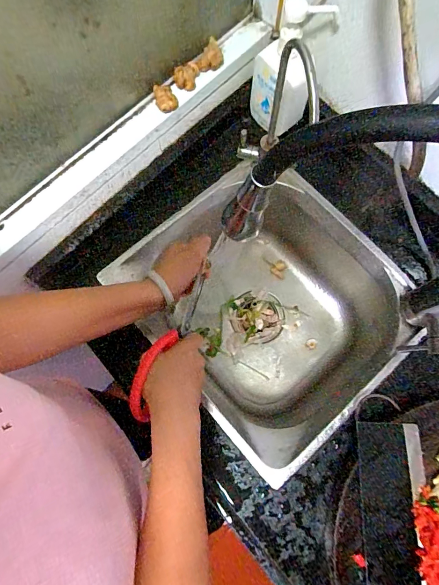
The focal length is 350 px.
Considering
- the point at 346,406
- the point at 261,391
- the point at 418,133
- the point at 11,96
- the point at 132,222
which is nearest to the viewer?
the point at 418,133

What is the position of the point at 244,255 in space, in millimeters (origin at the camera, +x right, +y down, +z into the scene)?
(51, -78, 740)

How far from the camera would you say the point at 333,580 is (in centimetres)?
43.5

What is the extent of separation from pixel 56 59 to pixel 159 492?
0.456m

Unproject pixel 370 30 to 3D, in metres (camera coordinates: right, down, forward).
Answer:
(0.209, -0.362, 0.489)

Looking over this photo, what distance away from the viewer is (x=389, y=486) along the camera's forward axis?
446 mm

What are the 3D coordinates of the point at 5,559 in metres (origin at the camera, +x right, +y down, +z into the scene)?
(-0.111, 0.139, 0.185)

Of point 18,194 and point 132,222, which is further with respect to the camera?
point 132,222

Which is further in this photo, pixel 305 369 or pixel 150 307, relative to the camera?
pixel 305 369

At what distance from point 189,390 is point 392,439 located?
11.06 inches

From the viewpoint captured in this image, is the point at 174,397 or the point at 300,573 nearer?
the point at 174,397

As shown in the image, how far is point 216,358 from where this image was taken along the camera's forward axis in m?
0.693

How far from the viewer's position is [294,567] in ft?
1.485

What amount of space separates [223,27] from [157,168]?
230mm

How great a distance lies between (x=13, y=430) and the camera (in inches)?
9.01

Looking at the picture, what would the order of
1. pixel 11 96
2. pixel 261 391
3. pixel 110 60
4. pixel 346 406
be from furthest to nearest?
pixel 261 391, pixel 346 406, pixel 110 60, pixel 11 96

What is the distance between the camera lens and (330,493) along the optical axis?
47.1 cm

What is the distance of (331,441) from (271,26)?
25.06 inches

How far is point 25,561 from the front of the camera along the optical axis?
19.2 cm

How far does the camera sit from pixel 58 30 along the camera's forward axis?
362 mm

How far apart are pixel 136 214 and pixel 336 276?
409 millimetres

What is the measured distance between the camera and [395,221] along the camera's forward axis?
1.905ft

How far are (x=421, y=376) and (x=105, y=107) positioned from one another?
57.2cm
